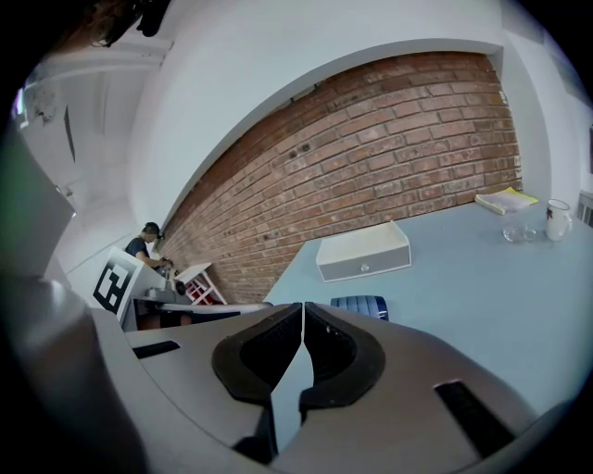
true distance the spot at pixel (x=233, y=246) to the spot at pixel (x=401, y=286): 44.8 in
range to the spot at pixel (x=305, y=217): 28.6 in
estimated 3D distance, the spot at pixel (x=320, y=173) to the spot at pixel (x=305, y=178): 3.0 in
the spot at pixel (x=305, y=178) depth (from camera): 25.1 in
